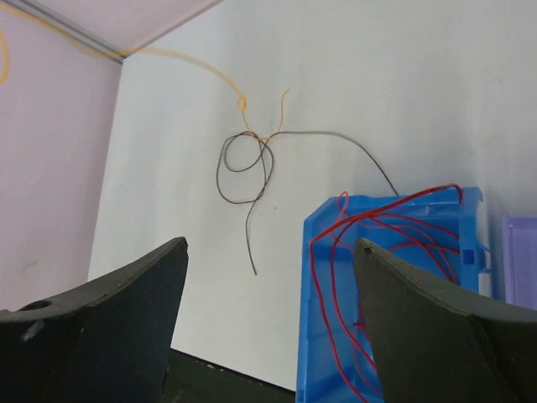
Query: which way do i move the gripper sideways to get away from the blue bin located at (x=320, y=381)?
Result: left
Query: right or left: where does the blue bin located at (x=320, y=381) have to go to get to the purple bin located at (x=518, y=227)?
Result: right
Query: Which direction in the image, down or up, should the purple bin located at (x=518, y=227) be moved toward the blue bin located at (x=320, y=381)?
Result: down
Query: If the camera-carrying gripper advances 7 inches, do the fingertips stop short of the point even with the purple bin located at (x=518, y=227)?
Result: no
